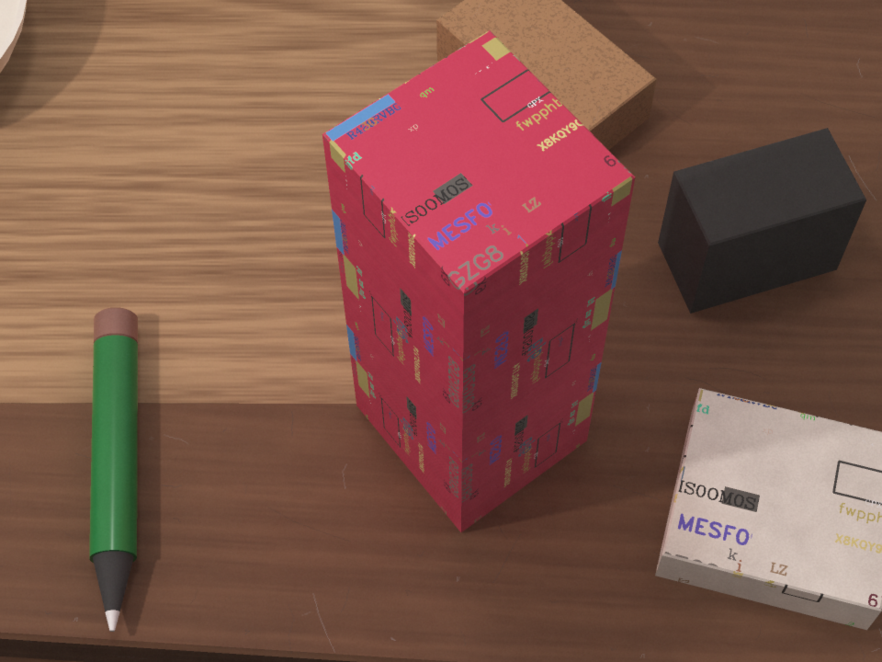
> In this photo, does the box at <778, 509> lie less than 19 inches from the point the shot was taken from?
nope
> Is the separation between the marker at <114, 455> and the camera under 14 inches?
nope
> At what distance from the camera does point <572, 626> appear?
about 24.4 inches
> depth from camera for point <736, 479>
about 24.5 inches
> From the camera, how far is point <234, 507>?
about 25.4 inches
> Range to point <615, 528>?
about 25.1 inches
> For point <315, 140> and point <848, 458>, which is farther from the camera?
point <315, 140>
